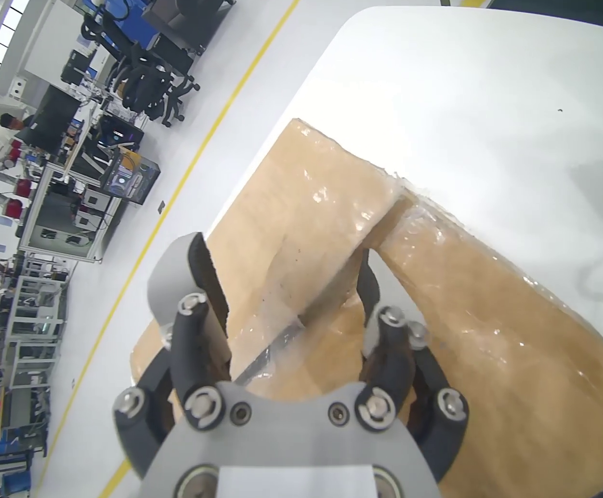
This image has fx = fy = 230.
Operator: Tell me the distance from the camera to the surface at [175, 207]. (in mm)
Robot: Approximately 1985 mm.
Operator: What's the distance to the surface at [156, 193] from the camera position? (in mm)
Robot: Approximately 2282 mm.
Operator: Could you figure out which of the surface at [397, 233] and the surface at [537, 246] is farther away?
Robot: the surface at [537, 246]
